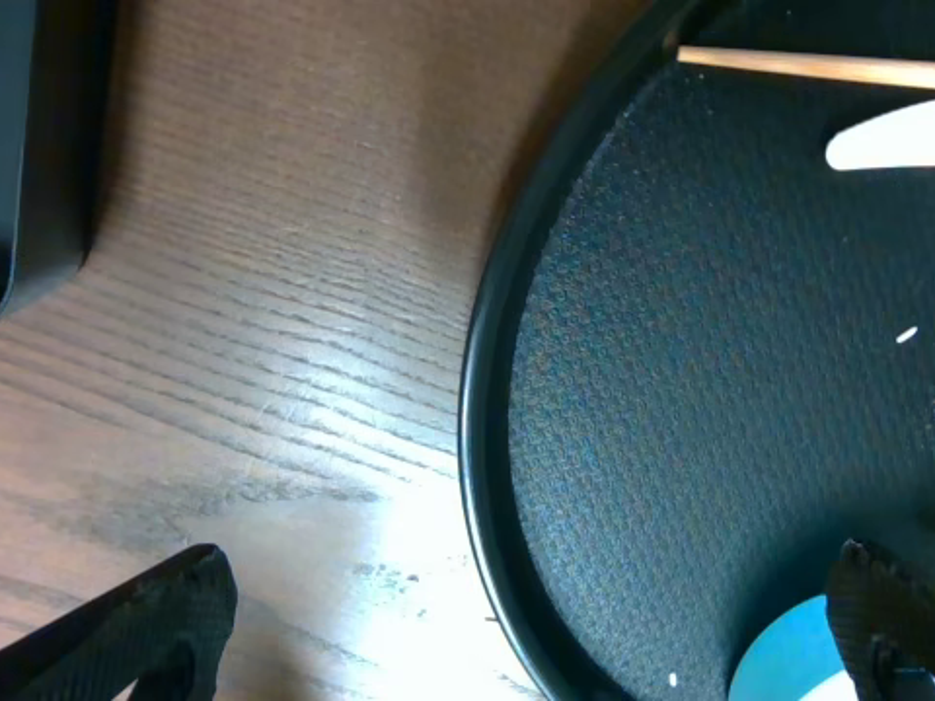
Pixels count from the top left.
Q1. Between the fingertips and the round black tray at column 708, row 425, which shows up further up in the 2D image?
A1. the round black tray at column 708, row 425

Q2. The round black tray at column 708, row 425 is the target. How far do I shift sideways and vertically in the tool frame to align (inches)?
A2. right: 2.5 inches, down: 2.0 inches

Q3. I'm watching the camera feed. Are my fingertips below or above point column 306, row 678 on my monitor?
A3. above

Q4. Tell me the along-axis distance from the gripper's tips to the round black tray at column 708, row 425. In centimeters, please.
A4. 11.9 centimeters

